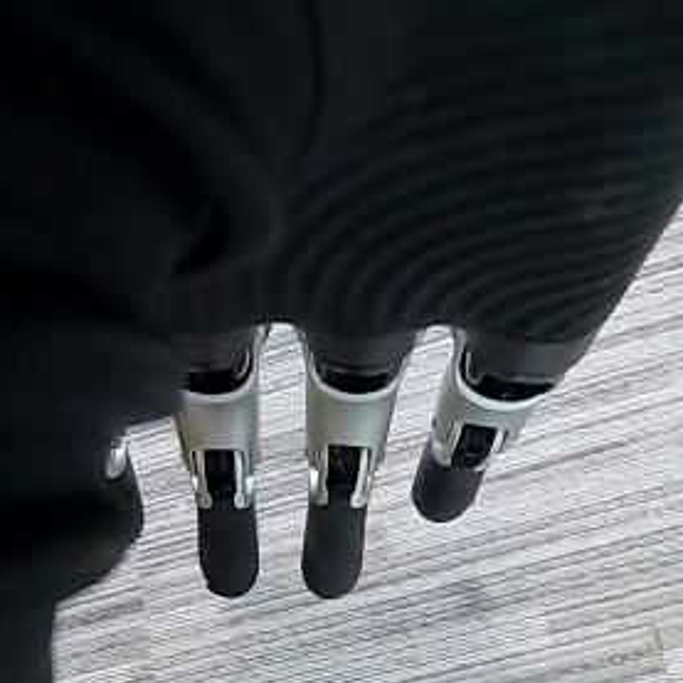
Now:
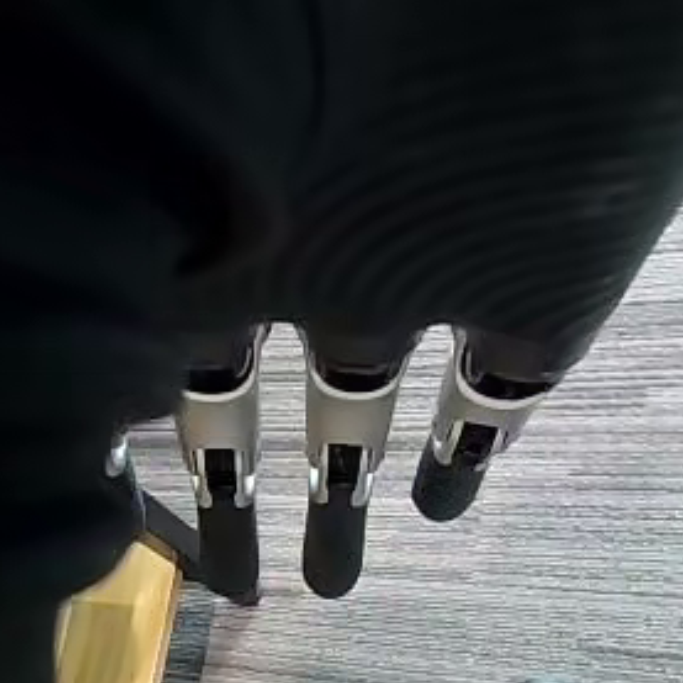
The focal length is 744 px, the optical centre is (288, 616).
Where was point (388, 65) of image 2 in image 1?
on the gripper
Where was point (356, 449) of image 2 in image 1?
on the gripper
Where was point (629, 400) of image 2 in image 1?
hidden
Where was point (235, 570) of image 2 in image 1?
on the gripper
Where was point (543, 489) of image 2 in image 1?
[203, 630]
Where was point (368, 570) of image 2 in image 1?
out of view
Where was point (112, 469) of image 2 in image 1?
on the gripper
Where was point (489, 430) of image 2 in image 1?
on the gripper
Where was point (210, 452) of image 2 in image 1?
on the gripper
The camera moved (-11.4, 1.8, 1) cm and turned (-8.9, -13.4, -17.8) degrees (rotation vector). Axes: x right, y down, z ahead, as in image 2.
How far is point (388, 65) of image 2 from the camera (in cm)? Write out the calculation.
In image 1: it moves with the camera, so can't triangulate
Depth ≈ 4.8 cm
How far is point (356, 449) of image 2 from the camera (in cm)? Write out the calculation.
In image 1: it moves with the camera, so can't triangulate
Depth ≈ 13.3 cm
